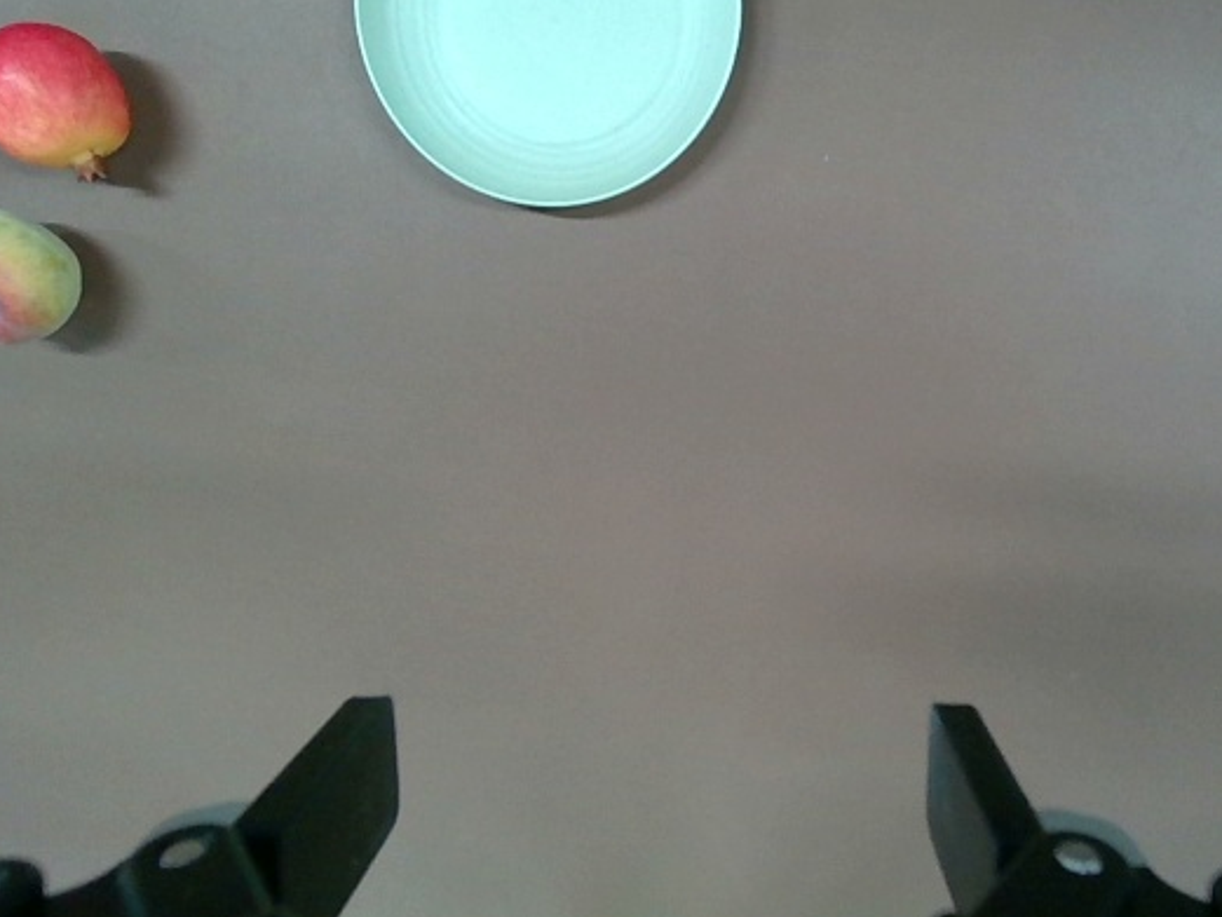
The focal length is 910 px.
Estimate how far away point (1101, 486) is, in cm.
58.6
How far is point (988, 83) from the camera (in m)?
0.549
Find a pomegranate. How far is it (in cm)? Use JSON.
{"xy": [50, 97], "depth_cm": 51.0}
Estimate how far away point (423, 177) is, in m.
0.572
